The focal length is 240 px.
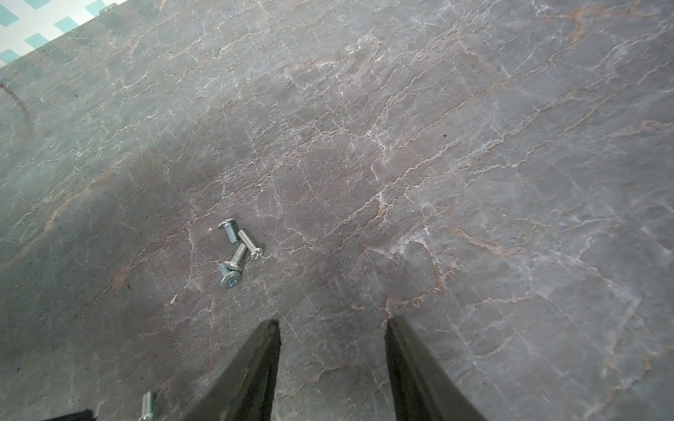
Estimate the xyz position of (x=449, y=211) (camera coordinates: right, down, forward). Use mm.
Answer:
(67, 4, 134)

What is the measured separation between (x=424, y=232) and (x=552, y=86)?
0.381 feet

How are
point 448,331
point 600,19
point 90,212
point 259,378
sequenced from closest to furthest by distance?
1. point 259,378
2. point 448,331
3. point 600,19
4. point 90,212

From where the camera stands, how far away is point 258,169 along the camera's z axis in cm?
17.7

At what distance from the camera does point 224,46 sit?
0.241m

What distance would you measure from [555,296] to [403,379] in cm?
8.6

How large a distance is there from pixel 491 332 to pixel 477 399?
0.028 meters

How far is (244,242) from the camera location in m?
0.158

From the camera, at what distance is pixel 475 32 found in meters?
0.171

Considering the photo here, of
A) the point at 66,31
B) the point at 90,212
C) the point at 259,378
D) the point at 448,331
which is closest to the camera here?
the point at 259,378

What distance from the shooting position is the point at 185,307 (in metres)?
0.154

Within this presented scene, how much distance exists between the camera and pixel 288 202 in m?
0.161

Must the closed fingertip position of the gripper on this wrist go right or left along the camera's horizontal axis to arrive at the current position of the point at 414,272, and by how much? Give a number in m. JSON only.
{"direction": "right", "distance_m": 0.044}

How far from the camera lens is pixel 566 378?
100mm

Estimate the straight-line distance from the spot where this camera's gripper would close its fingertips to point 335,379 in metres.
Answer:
0.041

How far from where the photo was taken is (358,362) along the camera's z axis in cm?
12.0

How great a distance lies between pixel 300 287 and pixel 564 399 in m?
0.126

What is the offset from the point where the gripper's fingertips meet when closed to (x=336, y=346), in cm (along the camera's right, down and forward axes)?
(0.2, 2.0, 3.0)

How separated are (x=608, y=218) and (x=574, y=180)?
0.022 meters

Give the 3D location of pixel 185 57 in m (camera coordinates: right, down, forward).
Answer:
(-0.157, -0.147, 0.252)

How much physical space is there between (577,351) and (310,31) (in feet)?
0.877

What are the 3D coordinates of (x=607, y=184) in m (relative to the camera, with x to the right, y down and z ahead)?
(0.141, -0.009, 0.120)

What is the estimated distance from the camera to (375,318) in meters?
0.125

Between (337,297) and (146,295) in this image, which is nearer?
(337,297)

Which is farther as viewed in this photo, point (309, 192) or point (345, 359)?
point (309, 192)

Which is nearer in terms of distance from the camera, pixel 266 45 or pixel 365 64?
pixel 365 64

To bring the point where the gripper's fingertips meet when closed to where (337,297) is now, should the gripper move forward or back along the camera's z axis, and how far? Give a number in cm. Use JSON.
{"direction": "forward", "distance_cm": 3.8}
